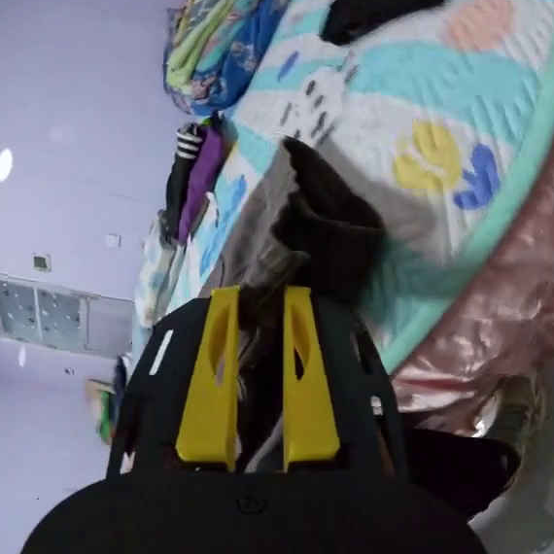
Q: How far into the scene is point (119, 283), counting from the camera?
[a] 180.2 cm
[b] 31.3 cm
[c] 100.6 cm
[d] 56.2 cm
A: [a] 180.2 cm
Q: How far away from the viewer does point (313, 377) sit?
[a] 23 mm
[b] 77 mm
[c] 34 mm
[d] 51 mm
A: [b] 77 mm
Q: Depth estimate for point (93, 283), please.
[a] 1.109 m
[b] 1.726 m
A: [b] 1.726 m
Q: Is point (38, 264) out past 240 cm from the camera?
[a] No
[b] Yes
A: [a] No
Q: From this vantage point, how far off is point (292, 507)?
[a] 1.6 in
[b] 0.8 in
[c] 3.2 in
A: [a] 1.6 in
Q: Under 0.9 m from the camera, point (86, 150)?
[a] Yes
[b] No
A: [b] No
